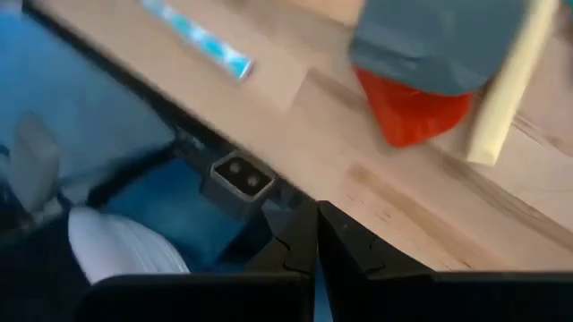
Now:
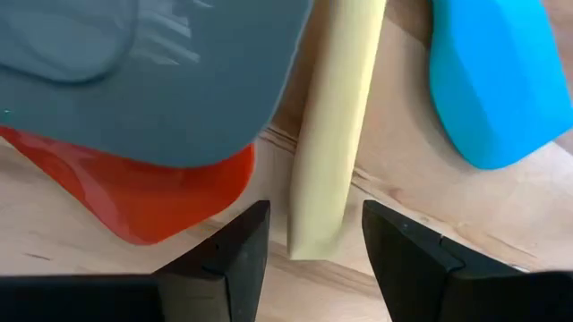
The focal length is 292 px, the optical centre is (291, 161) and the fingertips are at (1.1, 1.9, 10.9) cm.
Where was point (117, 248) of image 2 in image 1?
[380, 155]
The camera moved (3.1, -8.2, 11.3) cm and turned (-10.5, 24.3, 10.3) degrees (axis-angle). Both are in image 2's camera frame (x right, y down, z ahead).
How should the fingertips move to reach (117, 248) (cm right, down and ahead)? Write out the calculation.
Same point in image 1: (380, 155)
Lens distortion: small
Without the rotation = (380, 155) rotated by (10.5, -24.3, -10.3) degrees = (247, 97)
Shift in y = 97 - 248 = -151 px
Pixels from centre = 97 - 161 = -64 px
Depth = (focal length × move down - pixels from centre × move ahead) / shift = (292 × (-8.2) - (-64) × 11.3) / (-151) = (-2394.4 - (-723.2)) / (-151) = -1671.2 / (-151) = 11.1 cm
Right of the camera = (x - centre x) × depth / focal length = (117 - 291) × 11.1 / 292 = -6.6 cm
Down from the camera = (y - centre y) × depth / focal length = (248 - 161) × 11.1 / 292 = 3.3 cm
From the fingertips = (right, down, depth) - fingertips = (-6.6, 3.3, 11.1) - (1.1, 1.9, 10.9) = (-7.7, 1.4, 0.2) cm
Between the fingers? no
